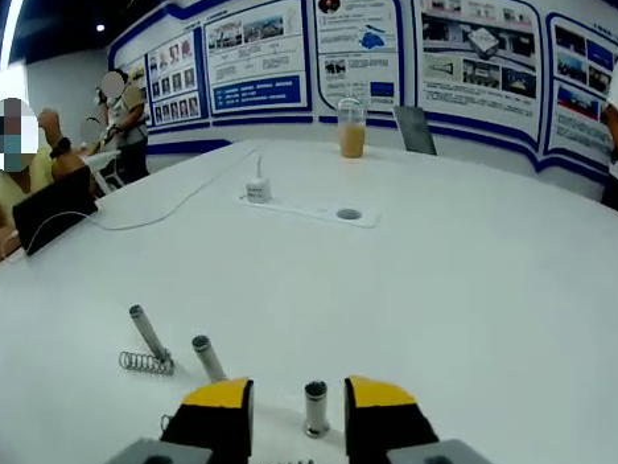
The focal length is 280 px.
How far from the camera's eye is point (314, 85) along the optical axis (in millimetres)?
2060

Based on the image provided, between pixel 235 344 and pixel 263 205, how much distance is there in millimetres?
305

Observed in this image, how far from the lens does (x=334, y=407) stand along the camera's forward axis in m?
0.166

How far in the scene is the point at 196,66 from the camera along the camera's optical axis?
8.061 ft

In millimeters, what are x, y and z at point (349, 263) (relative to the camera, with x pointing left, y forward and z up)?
(-48, 325, -37)

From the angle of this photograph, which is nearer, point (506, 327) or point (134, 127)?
point (506, 327)

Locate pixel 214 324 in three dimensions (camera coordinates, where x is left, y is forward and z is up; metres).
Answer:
(0.089, 0.241, -0.087)

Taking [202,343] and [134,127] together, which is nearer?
[202,343]

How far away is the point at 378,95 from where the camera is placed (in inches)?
73.72

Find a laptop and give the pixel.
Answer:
(58, 206)

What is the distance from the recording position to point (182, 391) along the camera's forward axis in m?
0.173

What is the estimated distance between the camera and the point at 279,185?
58.4 centimetres

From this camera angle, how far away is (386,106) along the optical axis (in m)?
1.890

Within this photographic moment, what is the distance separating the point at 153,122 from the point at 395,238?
3894 millimetres

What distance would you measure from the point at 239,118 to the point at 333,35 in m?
1.241

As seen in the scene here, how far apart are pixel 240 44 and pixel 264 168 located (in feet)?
7.198

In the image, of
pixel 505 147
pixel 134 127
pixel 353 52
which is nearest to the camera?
pixel 505 147

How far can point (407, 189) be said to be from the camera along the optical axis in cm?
55.2
